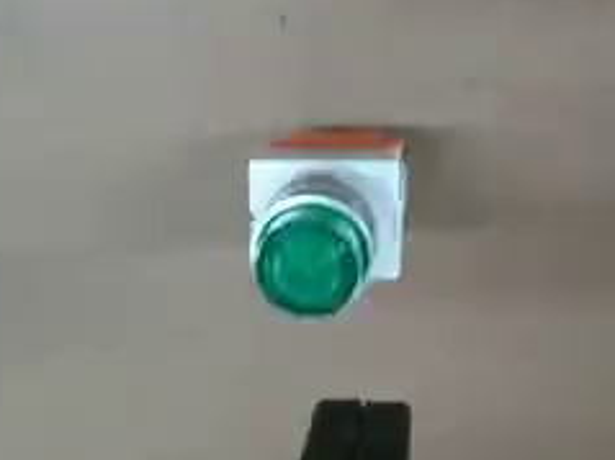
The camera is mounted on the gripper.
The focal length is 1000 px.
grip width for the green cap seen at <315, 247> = 2.5 cm.
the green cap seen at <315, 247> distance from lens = 21.3 cm.
